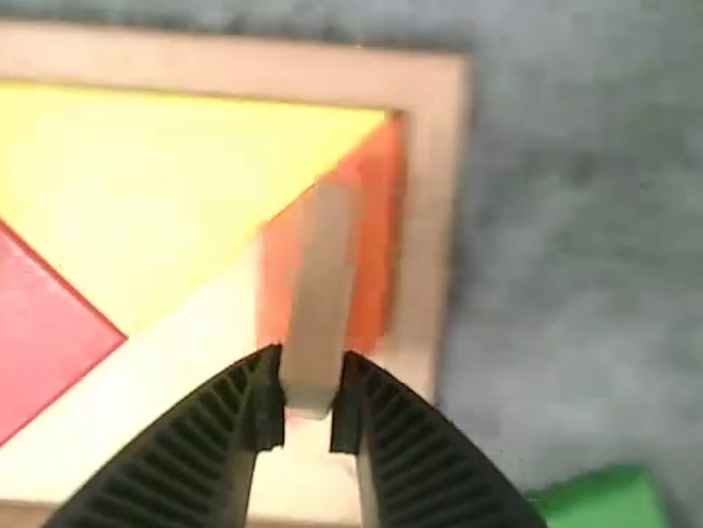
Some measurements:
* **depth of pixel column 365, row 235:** 0.127 m
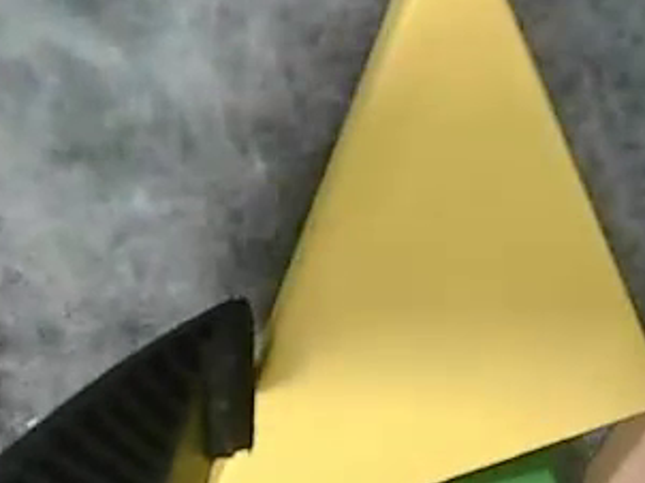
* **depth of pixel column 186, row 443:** 0.102 m
